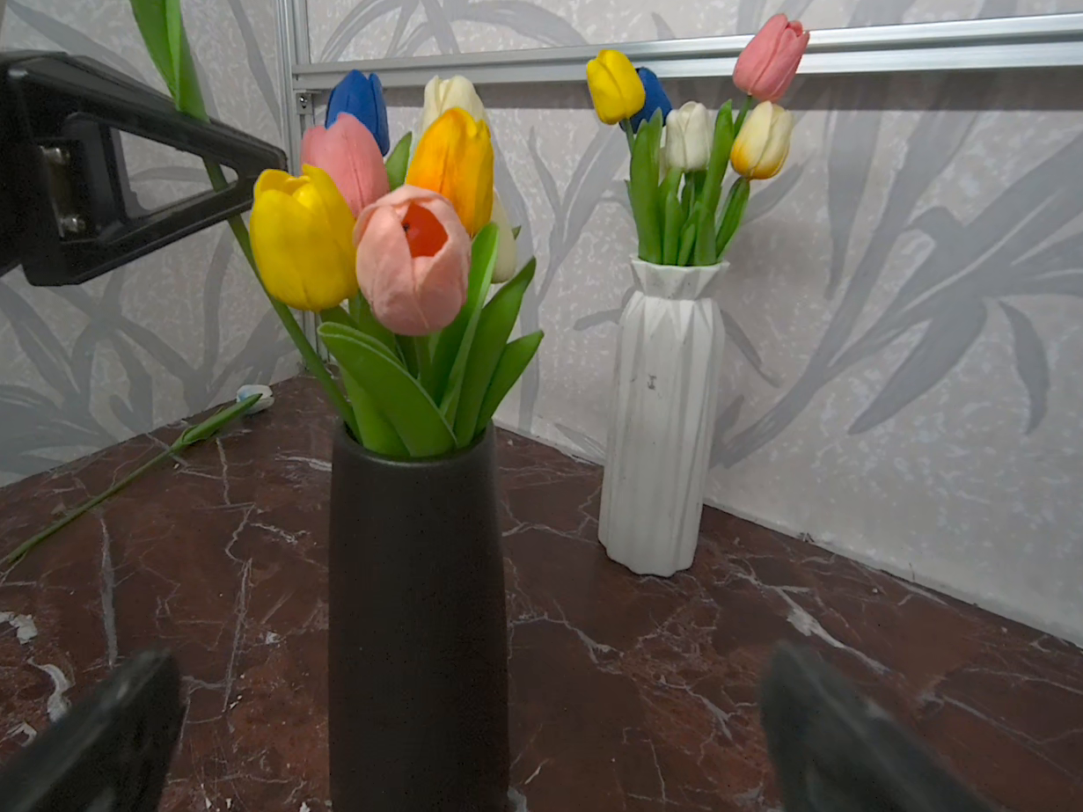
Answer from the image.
Query: Direction check: does moving the yellow tulip located at (301, 214) to the white vase located at (670, 320) mean going left or right in the image?
Result: right
Query: In the camera's frame, what displacement brings the black vase located at (418, 632) to where the yellow tulip located at (301, 214) is? Give left/right, up/down and forward/back. (Unit: metres)
Result: 0.030 metres left / 0.153 metres up / 0.071 metres back
Query: If someone dragged the yellow tulip located at (301, 214) to the white vase located at (670, 320), would that drag bring the object closer to the camera or farther from it?
Result: farther
Query: Is the white vase located at (670, 320) narrow enough relative to a 0.2 metres gripper opening?
Result: yes
Query: Down or up: in the picture, where is the white vase located at (670, 320) compared with the black vase located at (418, 632)?
Result: up
